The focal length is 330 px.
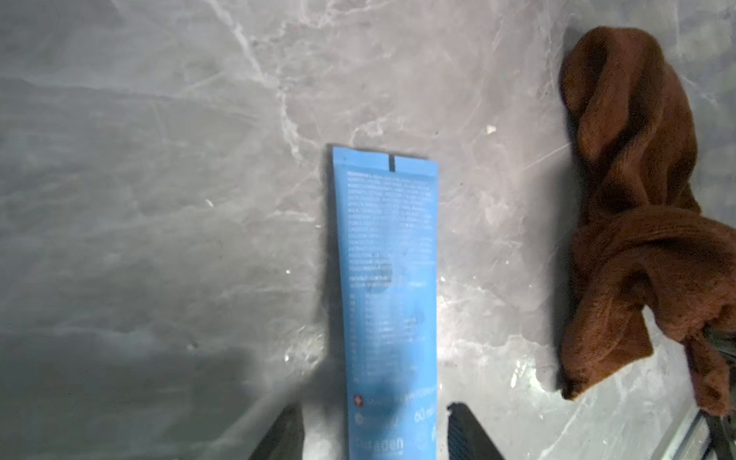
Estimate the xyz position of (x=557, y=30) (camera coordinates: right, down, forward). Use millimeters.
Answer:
(105, -103, 177)

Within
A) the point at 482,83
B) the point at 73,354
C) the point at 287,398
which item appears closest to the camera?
the point at 73,354

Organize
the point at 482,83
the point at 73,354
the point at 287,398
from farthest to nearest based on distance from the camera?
the point at 482,83 → the point at 287,398 → the point at 73,354

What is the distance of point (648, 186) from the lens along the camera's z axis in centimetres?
17.6

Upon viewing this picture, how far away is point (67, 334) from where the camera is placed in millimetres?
92

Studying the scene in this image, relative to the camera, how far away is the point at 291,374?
4.53 inches

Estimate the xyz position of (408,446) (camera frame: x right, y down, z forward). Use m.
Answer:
(0.015, 0.072, 0.115)

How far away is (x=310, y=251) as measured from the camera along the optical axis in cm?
11.9

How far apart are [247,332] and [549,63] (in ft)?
0.627

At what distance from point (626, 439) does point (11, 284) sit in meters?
0.295

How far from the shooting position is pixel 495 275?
154 mm

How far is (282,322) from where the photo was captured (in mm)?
114

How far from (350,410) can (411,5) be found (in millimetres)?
152

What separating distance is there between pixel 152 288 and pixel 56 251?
2.4cm

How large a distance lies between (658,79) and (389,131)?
149 mm

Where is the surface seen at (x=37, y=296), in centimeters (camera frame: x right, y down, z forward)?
(-8.6, 1.6, 9.0)

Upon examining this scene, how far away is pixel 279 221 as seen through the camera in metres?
0.115

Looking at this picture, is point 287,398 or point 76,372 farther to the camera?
point 287,398

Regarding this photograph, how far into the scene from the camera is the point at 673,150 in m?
0.182

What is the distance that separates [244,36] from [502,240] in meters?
0.132

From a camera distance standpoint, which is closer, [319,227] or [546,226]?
[319,227]

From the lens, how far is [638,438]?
0.202 m
